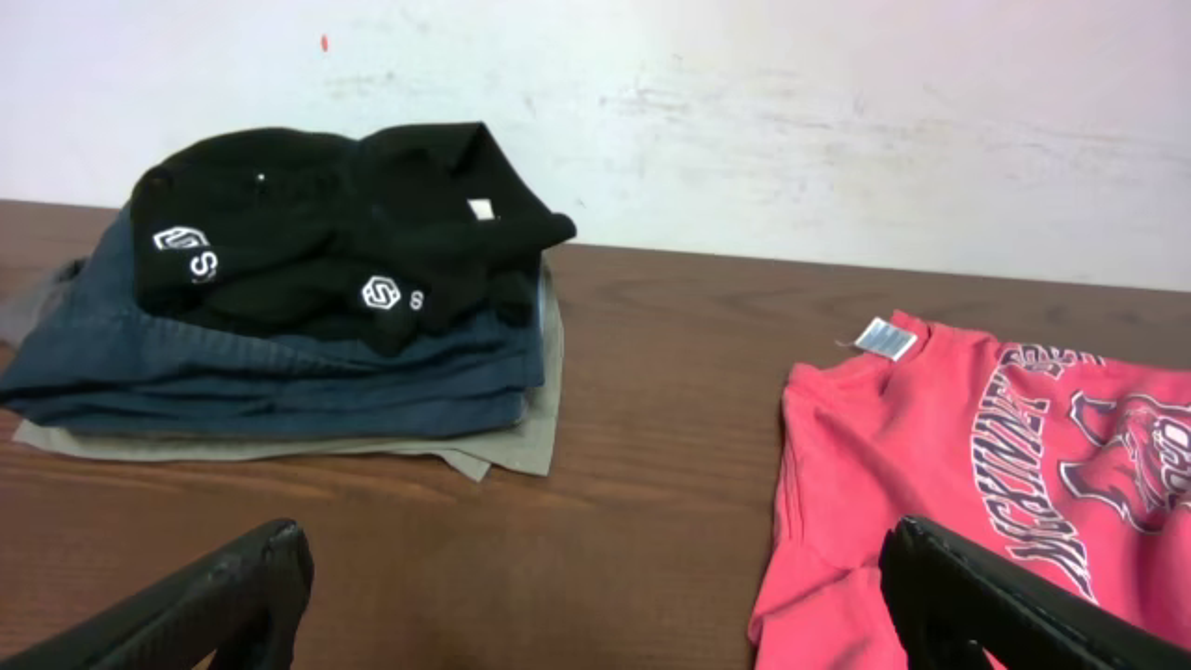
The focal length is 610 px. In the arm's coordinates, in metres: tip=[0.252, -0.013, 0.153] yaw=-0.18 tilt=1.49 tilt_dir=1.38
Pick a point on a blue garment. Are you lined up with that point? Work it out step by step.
Blue garment: at (118, 371)
Where the gripper would land if lowered vertically: below the image
Offset right in the image ≈ -0.215 m
Offset up in the image ≈ 0.168 m
Image right, in the arm's axes = (cos(yaw), sin(yaw)) = (cos(-0.18), sin(-0.18)) = (0.984, -0.179)
Image up, in the arm's axes = (-sin(yaw), cos(yaw)) = (0.179, 0.984)
Move = offset right × image right + offset up × image up = -0.215 × (0.984, -0.179) + 0.168 × (0.179, 0.984) = (-0.181, 0.204) m
New position = tip + move = (0.252, -0.013) + (-0.181, 0.204) = (0.071, 0.191) m
Length of the move = √((-0.181)² + 0.204²) = 0.273 m
Lined up (within 0.02 m)? 0.273 ≥ 0.02, so no
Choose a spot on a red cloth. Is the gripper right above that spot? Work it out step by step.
Red cloth: at (1018, 440)
Where the gripper would land if lowered vertically: below the image
Offset right in the image ≈ 0.298 m
Offset up in the image ≈ 0.239 m
Image right, in the arm's axes = (cos(yaw), sin(yaw)) = (cos(-0.18), sin(-0.18)) = (0.984, -0.179)
Image up, in the arm's axes = (-sin(yaw), cos(yaw)) = (0.179, 0.984)
Move = offset right × image right + offset up × image up = 0.298 × (0.984, -0.179) + 0.239 × (0.179, 0.984) = (0.336, 0.182) m
New position = tip + move = (0.252, -0.013) + (0.336, 0.182) = (0.588, 0.169) m
Length of the move = √(0.336² + 0.182²) = 0.382 m
Lined up (within 0.02 m)? 0.382 ≥ 0.02, so no
